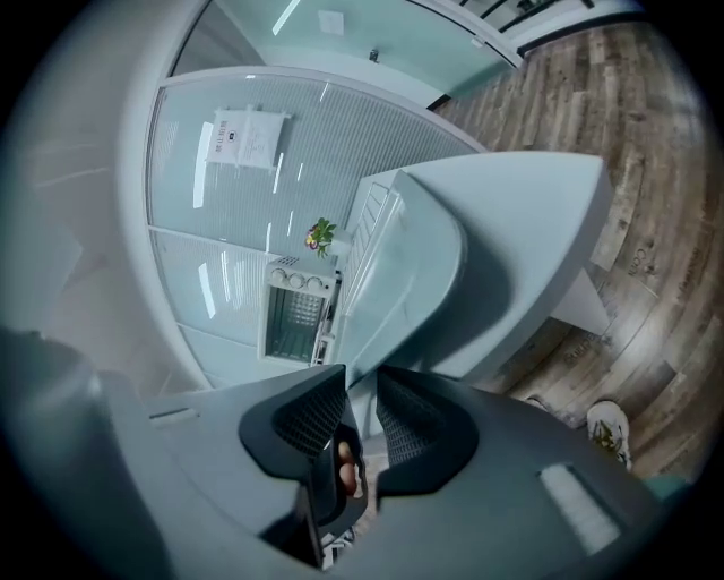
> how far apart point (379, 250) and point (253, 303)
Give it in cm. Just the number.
135.4
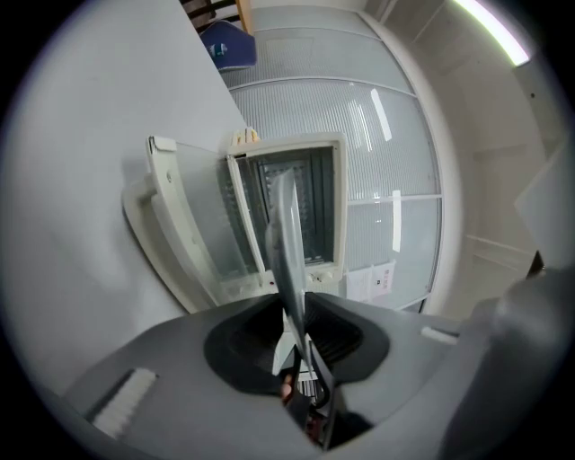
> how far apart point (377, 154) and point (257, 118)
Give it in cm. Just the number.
91.2
